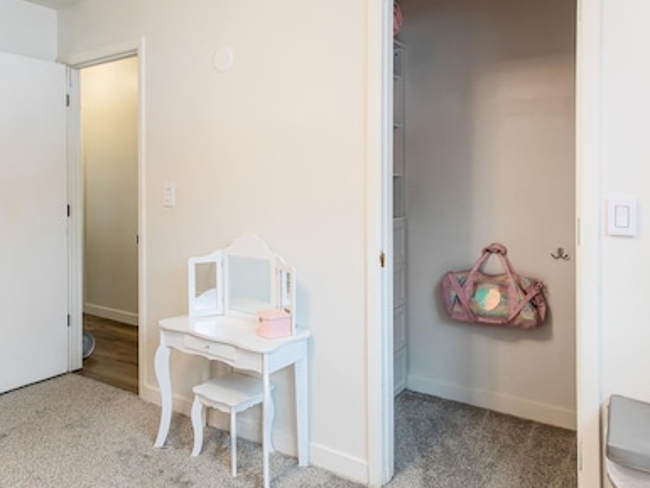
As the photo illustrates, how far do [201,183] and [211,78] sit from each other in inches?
21.5

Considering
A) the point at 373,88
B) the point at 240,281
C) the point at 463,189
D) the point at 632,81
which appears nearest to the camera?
the point at 632,81

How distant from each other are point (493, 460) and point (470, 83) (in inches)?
77.4

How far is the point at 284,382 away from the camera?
2.52 metres

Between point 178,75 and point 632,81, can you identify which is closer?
point 632,81

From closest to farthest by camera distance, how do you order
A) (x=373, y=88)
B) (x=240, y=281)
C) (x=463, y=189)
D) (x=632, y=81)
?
(x=632, y=81), (x=373, y=88), (x=240, y=281), (x=463, y=189)

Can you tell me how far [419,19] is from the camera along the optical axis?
121 inches

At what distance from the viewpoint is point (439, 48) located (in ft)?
10.0

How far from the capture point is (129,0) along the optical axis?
2.93 m

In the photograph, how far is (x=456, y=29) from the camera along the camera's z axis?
298cm

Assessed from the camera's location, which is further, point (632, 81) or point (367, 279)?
point (367, 279)

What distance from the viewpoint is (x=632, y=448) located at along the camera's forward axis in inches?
56.6

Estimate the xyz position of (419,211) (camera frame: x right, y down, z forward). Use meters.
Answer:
(0.57, -0.20, 3.21)

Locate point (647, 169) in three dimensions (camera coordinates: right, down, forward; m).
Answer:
(0.99, -0.23, 1.63)

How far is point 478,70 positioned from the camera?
9.64 feet

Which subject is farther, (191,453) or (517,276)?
(517,276)

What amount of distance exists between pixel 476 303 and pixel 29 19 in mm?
3278

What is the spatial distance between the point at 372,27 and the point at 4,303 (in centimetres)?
266

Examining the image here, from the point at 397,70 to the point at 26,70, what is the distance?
227cm

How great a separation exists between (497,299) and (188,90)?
6.62 ft

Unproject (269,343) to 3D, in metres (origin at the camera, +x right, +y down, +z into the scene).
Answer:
(-0.23, 0.41, 2.17)

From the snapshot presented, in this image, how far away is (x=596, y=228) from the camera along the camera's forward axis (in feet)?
5.65

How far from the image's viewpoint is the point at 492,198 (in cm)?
298
